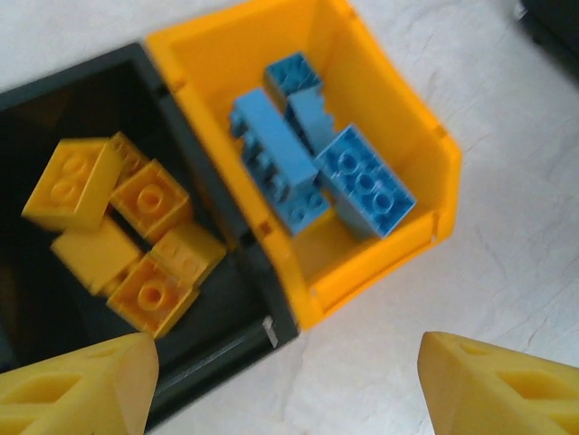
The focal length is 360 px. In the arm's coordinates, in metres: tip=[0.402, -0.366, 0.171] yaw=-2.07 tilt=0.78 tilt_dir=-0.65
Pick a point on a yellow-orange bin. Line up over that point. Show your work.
Yellow-orange bin: at (399, 118)
Where the gripper would land: (257, 343)
Error right in the picture ≈ 0.081 m
Error up in the picture ≈ 0.127 m
Picture right, in the arm's axes = (cos(yaw), sin(yaw)) = (cos(-2.07), sin(-2.07)) = (-0.479, -0.878)
Picture up, in the arm's axes = (-sin(yaw), cos(yaw)) = (0.878, -0.479)
Move = error right × picture right + error up × picture up = 0.081 × (-0.479, -0.878) + 0.127 × (0.878, -0.479) = (0.073, -0.132) m
Target = tip + move = (0.402, -0.366) + (0.073, -0.132) = (0.475, -0.498) m
Distance to move = √(0.073² + (-0.132)²) = 0.151 m
Lined up before moving (within 0.02 m)? 0.151 ≥ 0.02, so no
